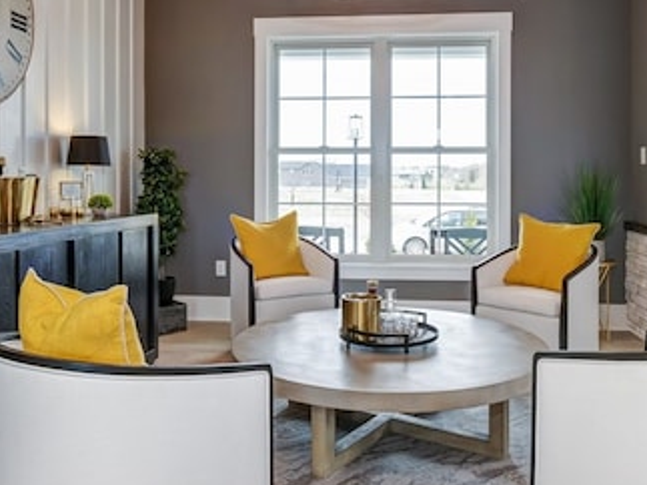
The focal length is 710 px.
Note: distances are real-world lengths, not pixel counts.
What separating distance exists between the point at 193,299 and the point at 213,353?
129cm

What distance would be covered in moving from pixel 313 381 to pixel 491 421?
0.87m

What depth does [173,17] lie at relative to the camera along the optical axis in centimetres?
587

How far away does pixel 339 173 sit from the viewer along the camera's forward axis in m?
5.86

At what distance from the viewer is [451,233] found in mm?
5768

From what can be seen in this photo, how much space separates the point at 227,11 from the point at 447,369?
4.23 metres

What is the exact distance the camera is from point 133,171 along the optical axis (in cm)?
572

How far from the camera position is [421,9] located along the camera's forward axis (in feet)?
18.3

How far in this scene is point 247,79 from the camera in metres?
5.83

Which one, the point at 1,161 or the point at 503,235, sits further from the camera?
the point at 503,235

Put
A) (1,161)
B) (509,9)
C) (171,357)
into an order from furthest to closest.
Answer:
(509,9)
(171,357)
(1,161)

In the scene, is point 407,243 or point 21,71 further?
point 407,243

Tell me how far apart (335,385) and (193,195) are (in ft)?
12.7

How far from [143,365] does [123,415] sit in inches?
5.3

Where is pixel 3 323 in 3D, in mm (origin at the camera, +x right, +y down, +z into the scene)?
(-1260, 319, 2859)

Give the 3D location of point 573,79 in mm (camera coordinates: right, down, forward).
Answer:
(1961, -1277, 5465)

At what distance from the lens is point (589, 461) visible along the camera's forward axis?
1.83 meters

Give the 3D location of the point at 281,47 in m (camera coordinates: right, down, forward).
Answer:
(-0.34, -1.61, 5.86)

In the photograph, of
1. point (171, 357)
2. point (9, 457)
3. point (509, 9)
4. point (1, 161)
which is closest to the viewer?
point (9, 457)

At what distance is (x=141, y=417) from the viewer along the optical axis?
1585mm

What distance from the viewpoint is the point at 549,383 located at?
189 cm

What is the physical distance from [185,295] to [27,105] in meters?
2.29

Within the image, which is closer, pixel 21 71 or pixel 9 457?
pixel 9 457
